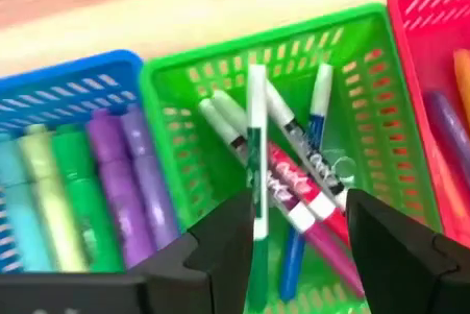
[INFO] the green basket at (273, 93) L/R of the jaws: left
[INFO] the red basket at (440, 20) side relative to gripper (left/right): right
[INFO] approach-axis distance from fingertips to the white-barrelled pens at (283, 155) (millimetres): 71
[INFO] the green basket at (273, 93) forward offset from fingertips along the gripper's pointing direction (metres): 0.074
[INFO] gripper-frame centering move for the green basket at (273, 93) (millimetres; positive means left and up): [11, 23]
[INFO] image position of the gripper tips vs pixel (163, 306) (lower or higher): higher
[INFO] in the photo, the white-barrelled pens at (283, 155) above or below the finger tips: above
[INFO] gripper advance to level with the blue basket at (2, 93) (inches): 1.6
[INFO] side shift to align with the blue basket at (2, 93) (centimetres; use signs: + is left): 12.3
